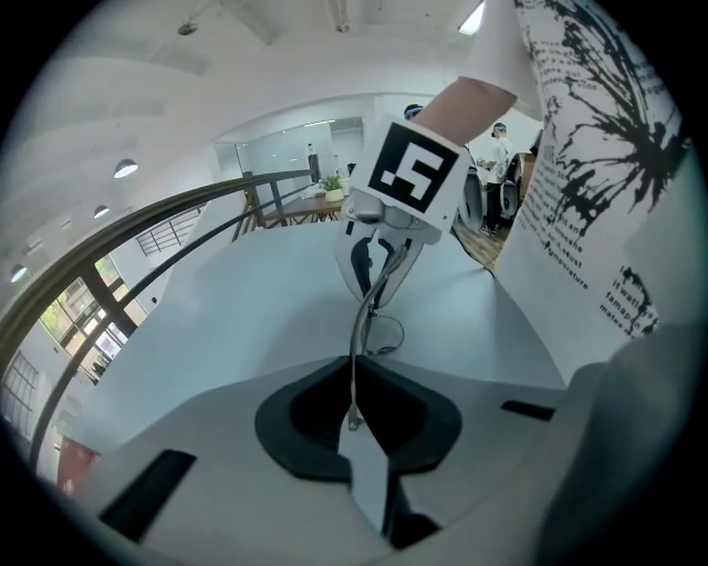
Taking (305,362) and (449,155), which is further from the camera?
(305,362)

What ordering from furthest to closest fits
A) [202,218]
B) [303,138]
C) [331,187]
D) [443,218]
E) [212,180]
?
[303,138] → [212,180] → [202,218] → [331,187] → [443,218]

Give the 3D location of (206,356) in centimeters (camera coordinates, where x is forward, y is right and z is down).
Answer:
(19.7, -23.0, 12.3)

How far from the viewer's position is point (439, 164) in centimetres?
9.3

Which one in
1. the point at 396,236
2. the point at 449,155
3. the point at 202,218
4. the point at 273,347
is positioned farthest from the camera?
the point at 202,218

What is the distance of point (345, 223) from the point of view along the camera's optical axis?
0.561ft

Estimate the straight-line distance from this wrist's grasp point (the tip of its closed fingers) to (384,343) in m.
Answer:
0.106

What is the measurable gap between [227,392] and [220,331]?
0.125m

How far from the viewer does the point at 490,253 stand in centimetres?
205.4

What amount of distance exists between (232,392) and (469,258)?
0.499 metres

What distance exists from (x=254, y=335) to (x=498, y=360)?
34.1 cm

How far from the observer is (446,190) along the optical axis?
4.07 inches

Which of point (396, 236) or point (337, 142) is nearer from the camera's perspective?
point (396, 236)

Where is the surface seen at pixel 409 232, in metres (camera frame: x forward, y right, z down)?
(0.158, 0.057, -0.046)

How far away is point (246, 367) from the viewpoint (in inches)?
7.32

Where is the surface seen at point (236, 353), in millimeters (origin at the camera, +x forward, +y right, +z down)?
(205, -172, 111)

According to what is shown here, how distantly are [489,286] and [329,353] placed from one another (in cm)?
30.2

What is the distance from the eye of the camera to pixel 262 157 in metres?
4.003

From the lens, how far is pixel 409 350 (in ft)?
0.625

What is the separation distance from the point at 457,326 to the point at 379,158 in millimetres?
225

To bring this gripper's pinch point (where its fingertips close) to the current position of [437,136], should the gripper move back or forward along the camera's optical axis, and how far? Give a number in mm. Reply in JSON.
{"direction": "back", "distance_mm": 27}

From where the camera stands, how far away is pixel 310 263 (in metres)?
0.397

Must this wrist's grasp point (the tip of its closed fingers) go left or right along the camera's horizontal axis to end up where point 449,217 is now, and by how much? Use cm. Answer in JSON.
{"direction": "right", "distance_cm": 6.7}

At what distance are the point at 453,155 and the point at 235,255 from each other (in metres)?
0.637

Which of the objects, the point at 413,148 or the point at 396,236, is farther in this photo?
the point at 396,236

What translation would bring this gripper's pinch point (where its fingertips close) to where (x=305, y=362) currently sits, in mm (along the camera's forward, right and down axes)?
(82, -67, 51)

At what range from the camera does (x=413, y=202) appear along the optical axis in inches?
4.63
